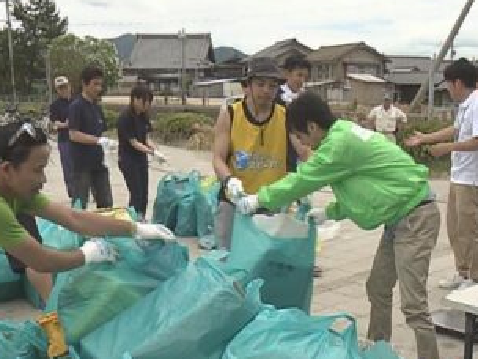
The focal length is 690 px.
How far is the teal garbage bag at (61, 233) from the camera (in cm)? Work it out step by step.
Edges: (38, 220), (85, 240)
Physical span ~ 31.0 cm
Span in pixels = sqrt((85 - 38)**2 + (240 - 220)**2) = 51 px
Depth = focal length * physical span / span in pixels = 690 * 31.0 / 51 = 419.4 cm
